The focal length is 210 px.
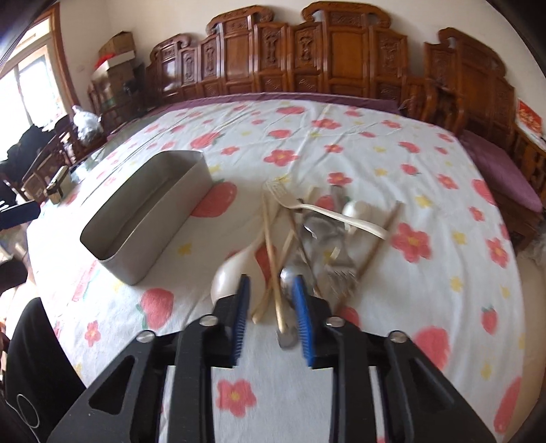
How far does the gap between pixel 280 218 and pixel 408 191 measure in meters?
0.195

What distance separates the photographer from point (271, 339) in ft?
0.531

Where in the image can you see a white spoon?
(232, 269)

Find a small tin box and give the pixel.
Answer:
(58, 186)

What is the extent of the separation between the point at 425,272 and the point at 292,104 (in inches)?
22.19

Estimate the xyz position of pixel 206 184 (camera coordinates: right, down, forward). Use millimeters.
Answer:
(-95, -66, 293)

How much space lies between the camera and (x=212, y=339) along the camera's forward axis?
0.230 feet

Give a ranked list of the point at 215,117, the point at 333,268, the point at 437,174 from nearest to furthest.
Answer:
the point at 333,268 < the point at 437,174 < the point at 215,117

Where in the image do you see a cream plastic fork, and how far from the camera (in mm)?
[307,206], 249 mm

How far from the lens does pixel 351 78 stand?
88.5 centimetres

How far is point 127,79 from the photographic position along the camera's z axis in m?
1.219

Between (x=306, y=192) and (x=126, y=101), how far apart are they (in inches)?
78.95

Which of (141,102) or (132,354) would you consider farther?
(141,102)

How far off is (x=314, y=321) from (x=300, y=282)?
0.035m

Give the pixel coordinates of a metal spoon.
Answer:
[288,279]

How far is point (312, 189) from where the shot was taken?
0.275 meters

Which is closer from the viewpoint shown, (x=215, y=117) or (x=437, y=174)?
(x=437, y=174)

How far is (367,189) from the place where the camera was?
268 millimetres

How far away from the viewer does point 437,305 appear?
0.498 feet

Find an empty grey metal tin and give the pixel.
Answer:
[146,211]

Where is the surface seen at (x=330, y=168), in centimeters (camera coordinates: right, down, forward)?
(9.1, -9.4, 30.6)

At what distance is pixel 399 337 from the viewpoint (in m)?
0.062
